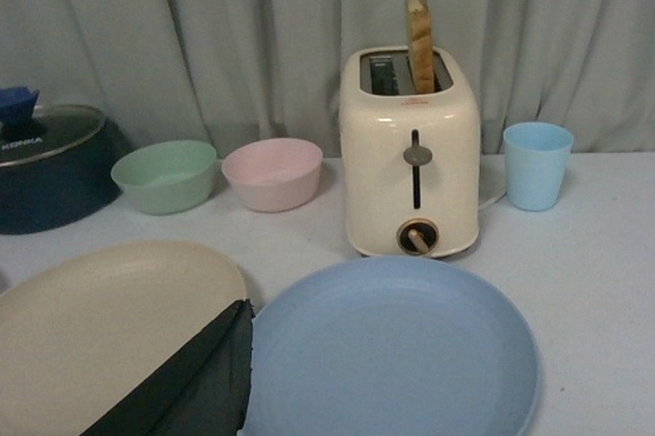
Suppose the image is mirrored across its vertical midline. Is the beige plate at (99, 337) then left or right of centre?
right

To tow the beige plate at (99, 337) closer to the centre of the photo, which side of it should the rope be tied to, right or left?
right

